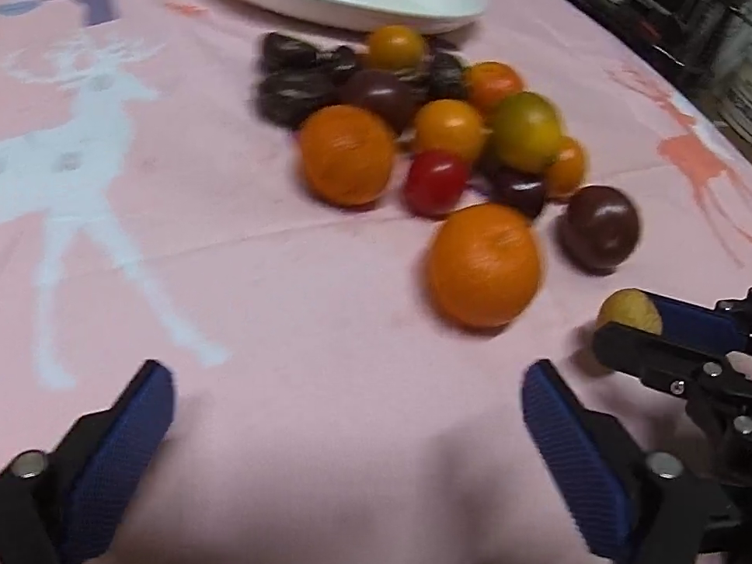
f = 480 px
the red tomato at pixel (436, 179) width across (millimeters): 24
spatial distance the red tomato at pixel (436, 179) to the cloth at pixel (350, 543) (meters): 0.142
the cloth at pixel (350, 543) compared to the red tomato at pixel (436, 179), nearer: cloth
